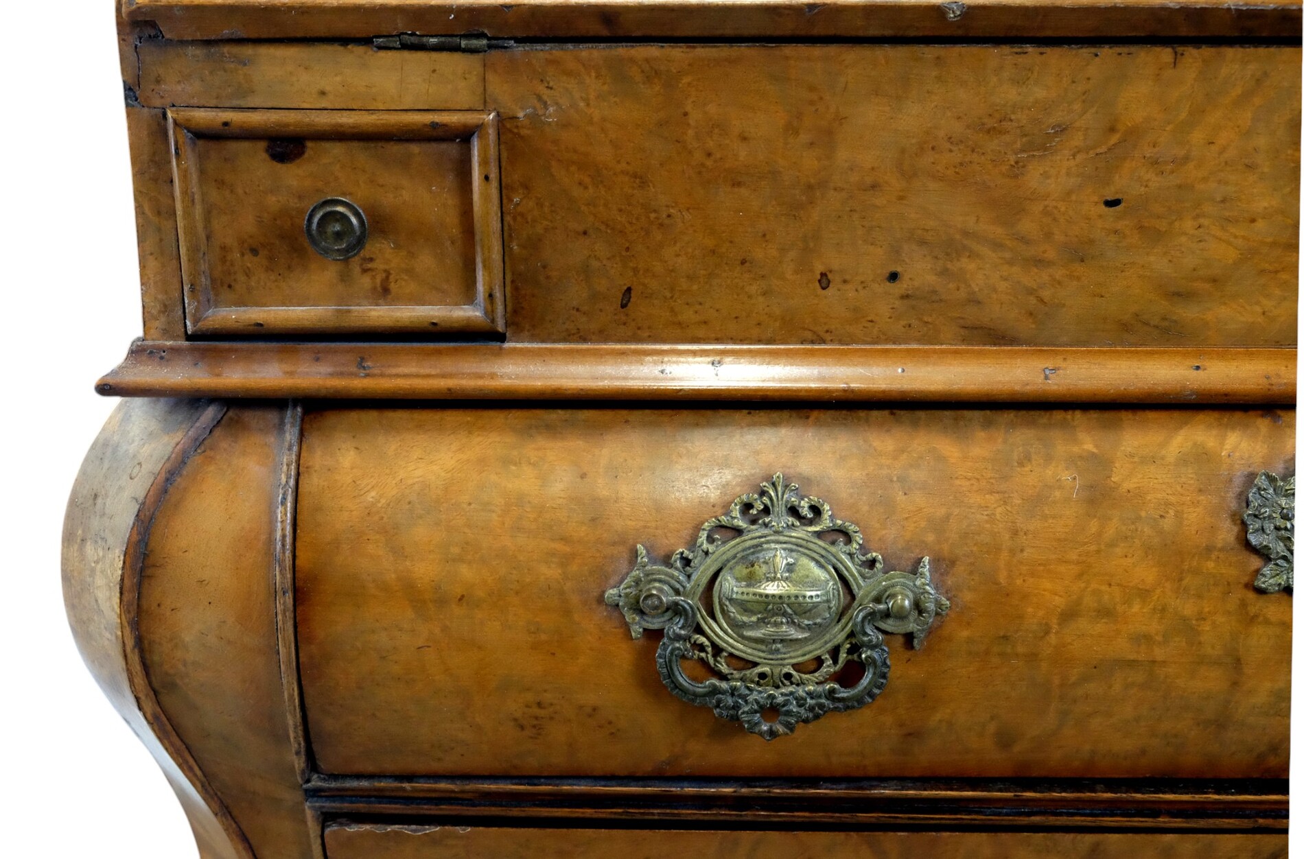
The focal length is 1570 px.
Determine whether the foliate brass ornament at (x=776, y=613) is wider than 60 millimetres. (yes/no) Yes.
